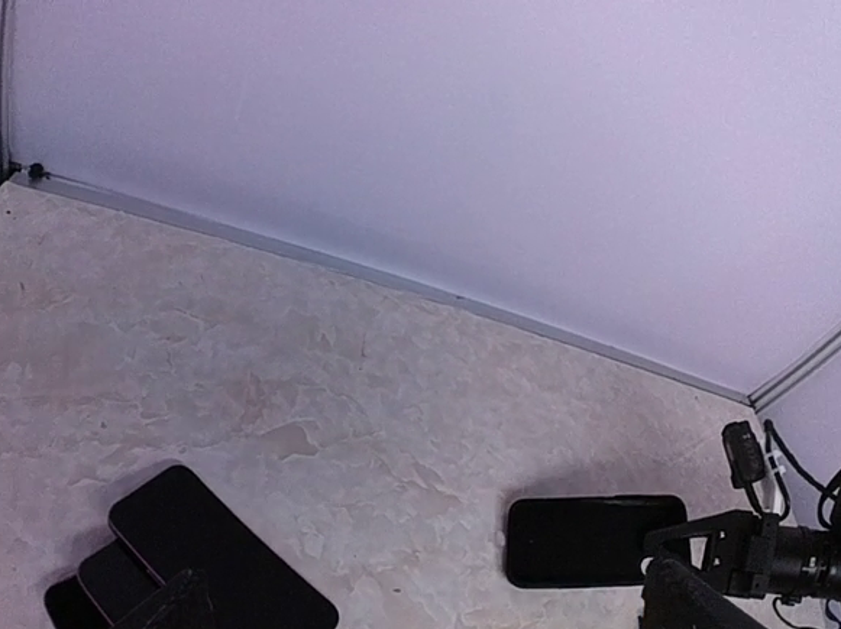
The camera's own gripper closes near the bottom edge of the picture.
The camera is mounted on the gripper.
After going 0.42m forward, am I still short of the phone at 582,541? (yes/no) No.
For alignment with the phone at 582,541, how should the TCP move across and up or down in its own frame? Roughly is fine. The gripper should go 0.13m to the right and 0.22m down.
